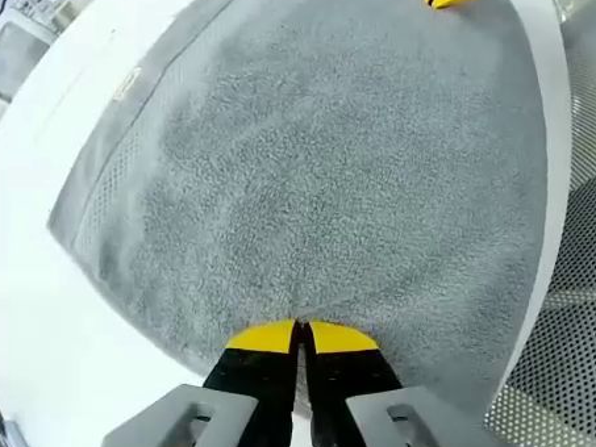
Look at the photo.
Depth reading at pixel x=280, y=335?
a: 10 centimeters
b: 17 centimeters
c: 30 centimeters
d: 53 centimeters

a

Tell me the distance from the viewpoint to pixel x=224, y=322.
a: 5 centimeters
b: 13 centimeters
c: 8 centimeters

b

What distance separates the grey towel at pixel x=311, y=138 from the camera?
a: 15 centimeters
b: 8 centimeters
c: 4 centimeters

a

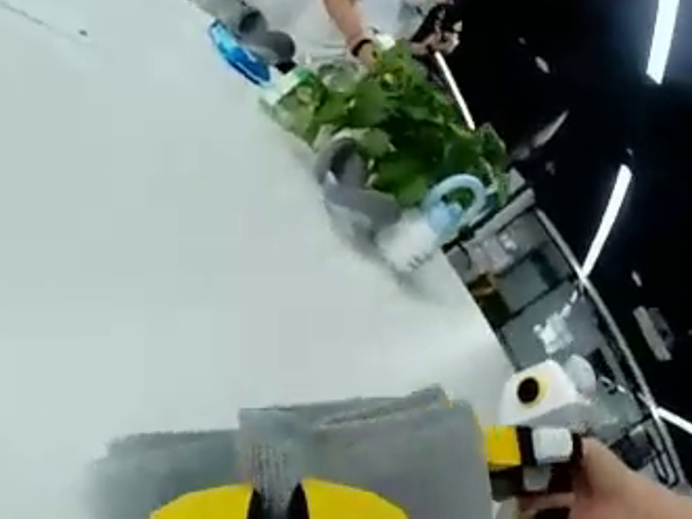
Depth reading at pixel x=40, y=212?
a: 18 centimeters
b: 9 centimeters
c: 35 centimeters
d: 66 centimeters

a

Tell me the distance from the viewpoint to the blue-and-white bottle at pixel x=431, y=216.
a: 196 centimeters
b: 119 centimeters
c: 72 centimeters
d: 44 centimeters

c

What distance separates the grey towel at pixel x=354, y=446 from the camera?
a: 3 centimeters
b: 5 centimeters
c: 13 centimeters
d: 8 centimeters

c

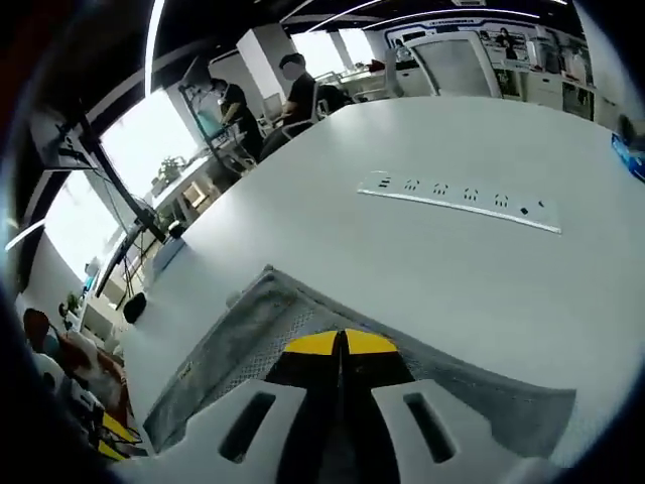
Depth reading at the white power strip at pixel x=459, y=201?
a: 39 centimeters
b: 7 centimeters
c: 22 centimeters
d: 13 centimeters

c

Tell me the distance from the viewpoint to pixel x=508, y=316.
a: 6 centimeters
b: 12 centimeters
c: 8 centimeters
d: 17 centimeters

b

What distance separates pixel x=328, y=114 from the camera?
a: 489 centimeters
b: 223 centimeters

b

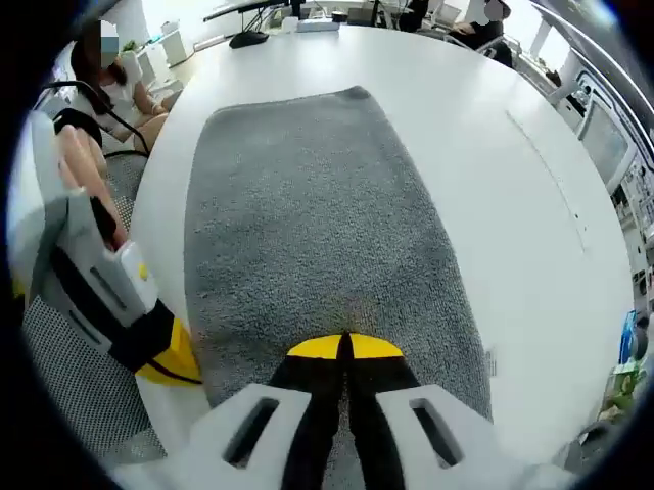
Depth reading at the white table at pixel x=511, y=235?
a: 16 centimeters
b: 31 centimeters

a

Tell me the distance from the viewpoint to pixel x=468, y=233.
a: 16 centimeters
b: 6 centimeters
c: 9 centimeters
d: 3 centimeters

a

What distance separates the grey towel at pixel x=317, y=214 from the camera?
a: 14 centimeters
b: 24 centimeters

a

